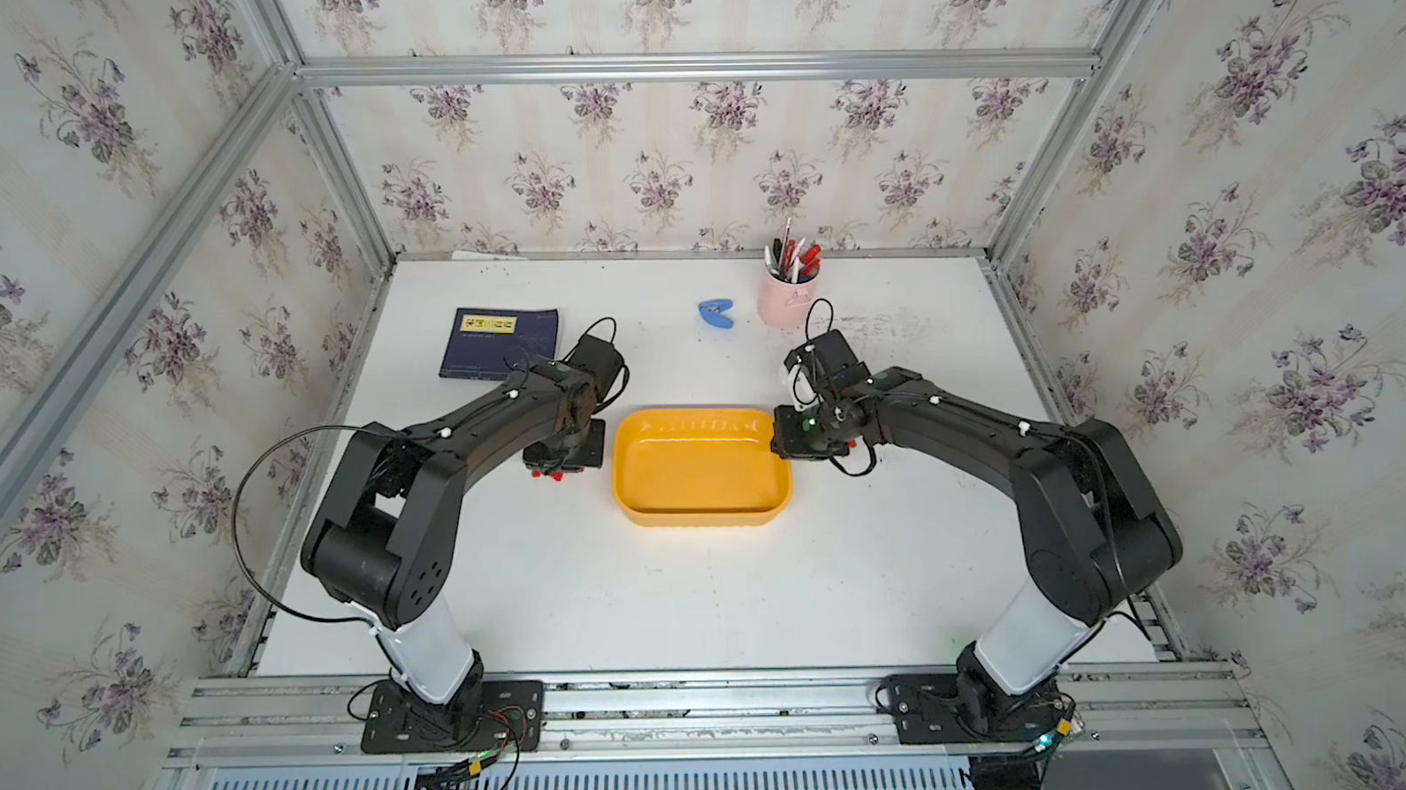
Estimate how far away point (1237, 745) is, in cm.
73.2
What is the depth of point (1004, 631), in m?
0.608
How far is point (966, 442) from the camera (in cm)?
56.6
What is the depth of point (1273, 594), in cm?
74.1
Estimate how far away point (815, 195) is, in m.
1.186
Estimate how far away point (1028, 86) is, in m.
1.019
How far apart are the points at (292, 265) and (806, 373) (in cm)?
78.2
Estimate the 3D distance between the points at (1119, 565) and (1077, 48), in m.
0.819
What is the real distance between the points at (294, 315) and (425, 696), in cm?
63.2
